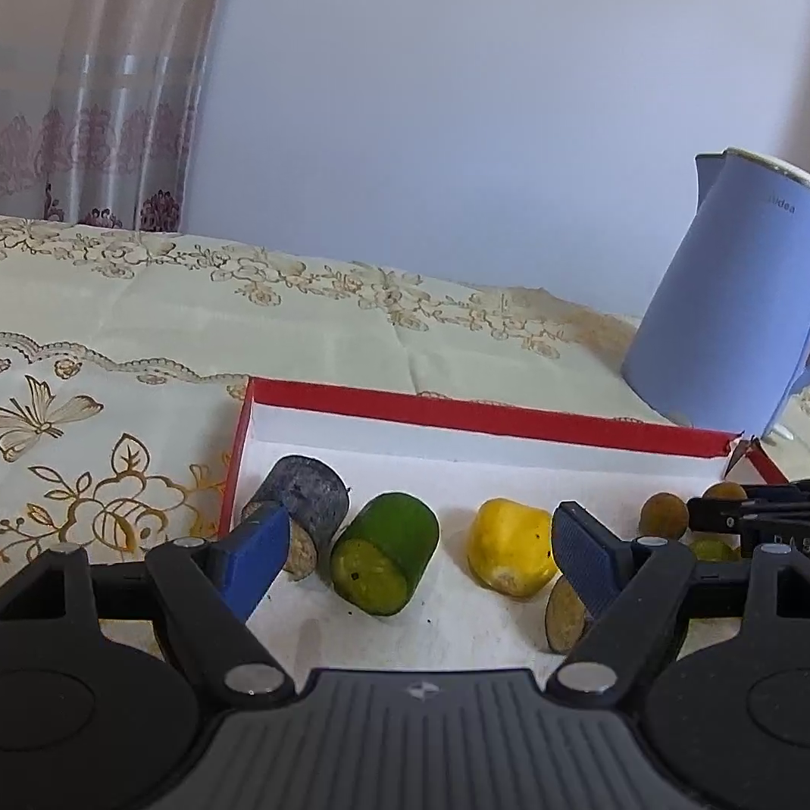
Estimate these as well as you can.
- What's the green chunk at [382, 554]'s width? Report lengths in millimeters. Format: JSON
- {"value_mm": 32}
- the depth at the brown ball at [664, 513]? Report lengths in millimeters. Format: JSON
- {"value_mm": 269}
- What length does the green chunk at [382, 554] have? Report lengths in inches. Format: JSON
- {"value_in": 1.8}
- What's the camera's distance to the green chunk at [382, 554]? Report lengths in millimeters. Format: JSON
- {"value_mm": 190}
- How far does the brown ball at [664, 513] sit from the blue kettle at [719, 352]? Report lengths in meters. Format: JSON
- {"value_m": 0.199}
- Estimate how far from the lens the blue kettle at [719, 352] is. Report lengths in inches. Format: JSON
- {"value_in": 16.1}
